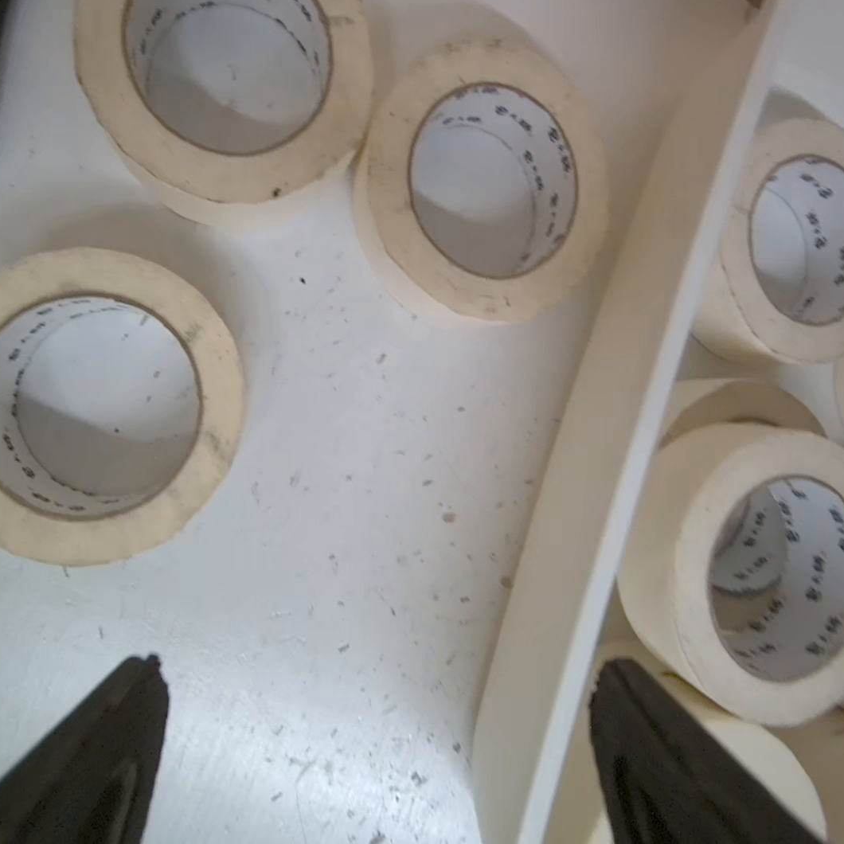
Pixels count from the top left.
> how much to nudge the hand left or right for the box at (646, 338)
Right by 10.0 cm.
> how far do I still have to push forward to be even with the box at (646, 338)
12.3 cm.
